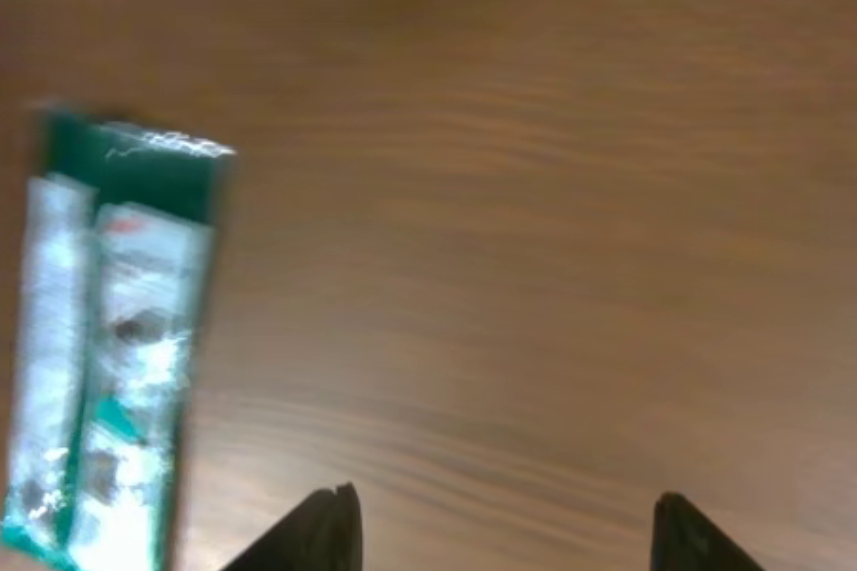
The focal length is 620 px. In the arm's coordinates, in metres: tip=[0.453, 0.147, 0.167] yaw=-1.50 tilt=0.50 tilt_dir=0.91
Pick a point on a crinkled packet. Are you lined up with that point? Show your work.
Crinkled packet: at (118, 243)
Where the gripper would land: (647, 347)
Gap right in the image ~ -0.305 m
Gap up in the image ~ 0.040 m
Image right, in the arm's axes = (cos(yaw), sin(yaw)) = (cos(-1.50), sin(-1.50)) = (0.071, -0.997)
Image up, in the arm's axes = (-sin(yaw), cos(yaw)) = (0.997, 0.071)
Move = gap right * image right + gap up * image up = -0.305 * (0.071, -0.997) + 0.040 * (0.997, 0.071) = (0.018, 0.307) m
New position = tip + move = (0.453, 0.147) + (0.018, 0.307) = (0.471, 0.454) m
Distance to move = sqrt(0.018**2 + 0.307**2) = 0.308 m
Lined up (within 0.02 m)? 0.308 >= 0.02, so no
